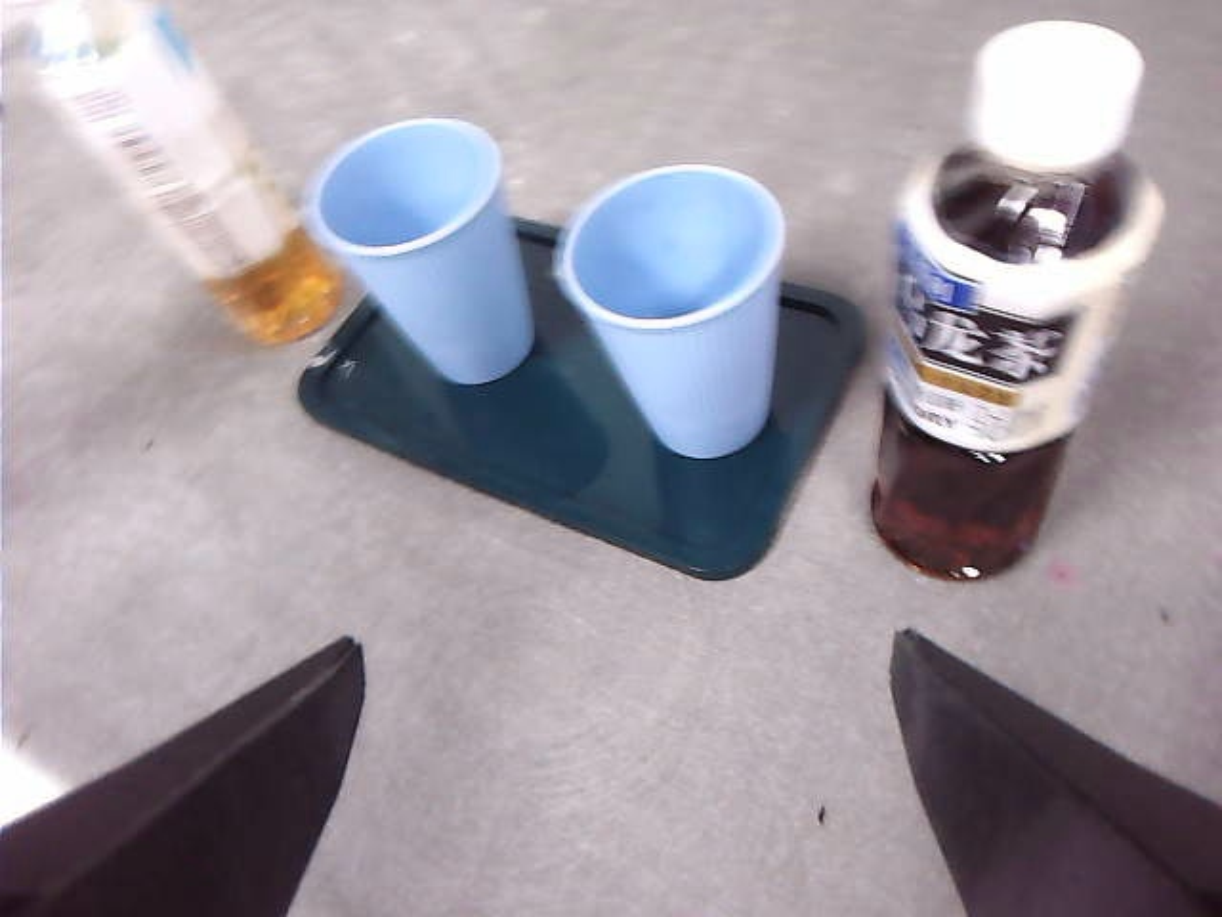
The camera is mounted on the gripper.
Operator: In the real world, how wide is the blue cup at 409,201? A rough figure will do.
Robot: 7 centimeters or so.
